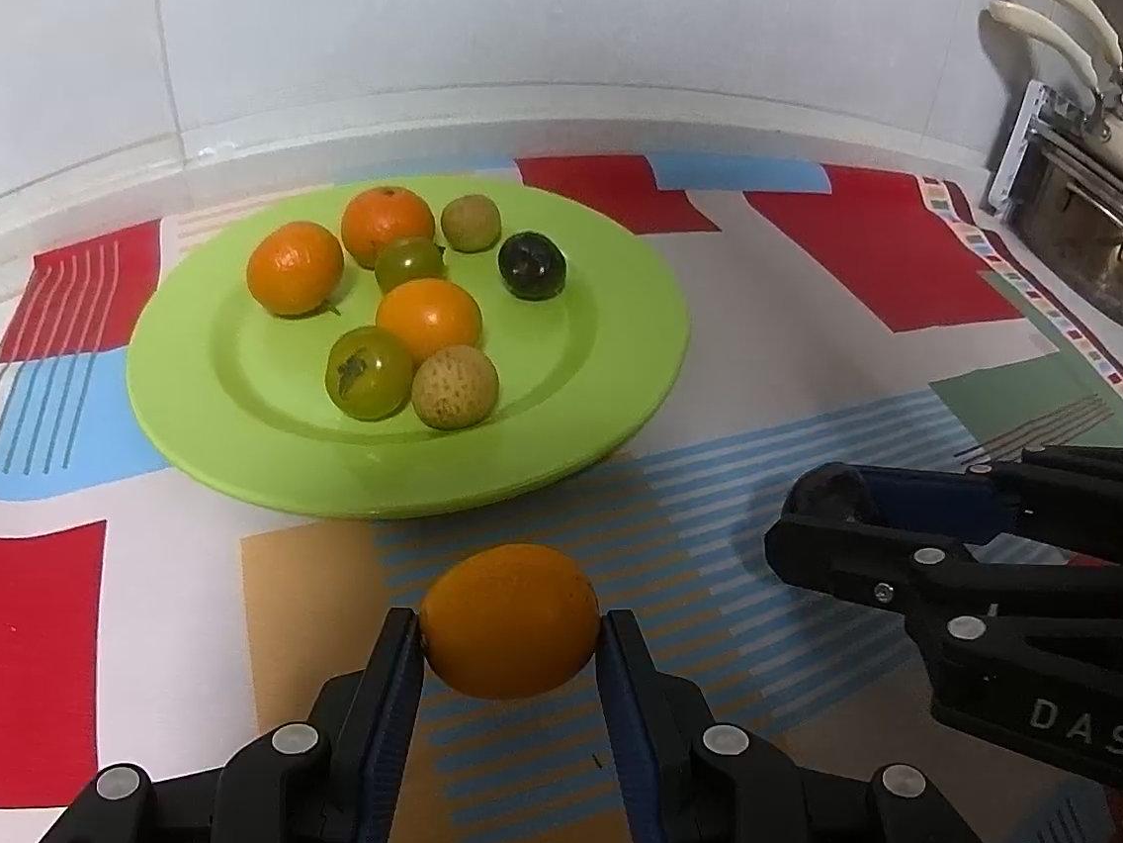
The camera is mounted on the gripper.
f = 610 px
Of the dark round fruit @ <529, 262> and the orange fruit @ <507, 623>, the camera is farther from the dark round fruit.
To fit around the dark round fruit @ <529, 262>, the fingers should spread 2.7 cm.
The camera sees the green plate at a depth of 19.9 cm.
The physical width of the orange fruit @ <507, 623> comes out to 3.3 cm.
